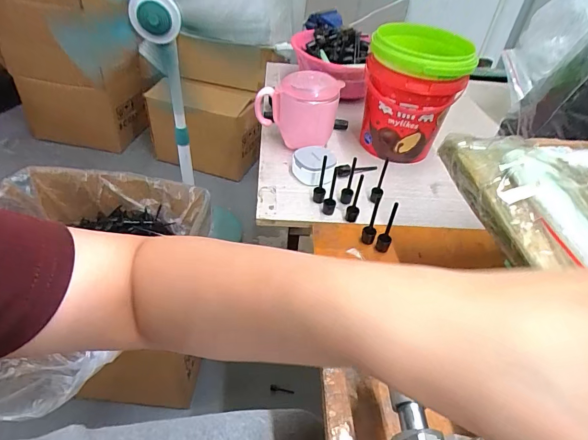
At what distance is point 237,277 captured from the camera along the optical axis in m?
0.180

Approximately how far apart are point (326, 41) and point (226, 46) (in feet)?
2.358

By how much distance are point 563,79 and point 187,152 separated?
1004 millimetres

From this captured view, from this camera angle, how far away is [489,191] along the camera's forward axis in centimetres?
28.1

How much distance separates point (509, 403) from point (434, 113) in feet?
1.527

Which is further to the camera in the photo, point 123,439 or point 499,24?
point 499,24

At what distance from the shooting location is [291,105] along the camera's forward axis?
1.587ft

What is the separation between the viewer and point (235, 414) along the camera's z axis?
458 millimetres

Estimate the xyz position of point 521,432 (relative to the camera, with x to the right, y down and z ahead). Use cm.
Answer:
(5.4, 5.0, 8.7)

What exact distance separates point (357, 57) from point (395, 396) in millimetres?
559

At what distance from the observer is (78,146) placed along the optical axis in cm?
181.2

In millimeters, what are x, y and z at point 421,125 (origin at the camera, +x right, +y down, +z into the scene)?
(170, -126, 504)

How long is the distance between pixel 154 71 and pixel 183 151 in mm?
848

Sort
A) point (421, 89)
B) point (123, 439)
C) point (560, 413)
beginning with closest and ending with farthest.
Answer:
point (560, 413), point (123, 439), point (421, 89)

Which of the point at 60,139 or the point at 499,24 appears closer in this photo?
the point at 499,24

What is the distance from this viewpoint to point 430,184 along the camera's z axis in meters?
0.521

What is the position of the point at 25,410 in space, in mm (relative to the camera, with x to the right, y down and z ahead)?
(-399, 284, 572)

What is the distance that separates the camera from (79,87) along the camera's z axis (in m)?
1.611

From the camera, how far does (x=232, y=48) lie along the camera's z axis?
1259mm

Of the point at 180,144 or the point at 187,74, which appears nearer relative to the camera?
the point at 180,144

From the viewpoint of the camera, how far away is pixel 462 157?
0.318 meters

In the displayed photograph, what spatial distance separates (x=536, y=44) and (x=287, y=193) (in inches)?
20.86

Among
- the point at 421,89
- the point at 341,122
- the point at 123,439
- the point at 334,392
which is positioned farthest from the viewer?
the point at 341,122
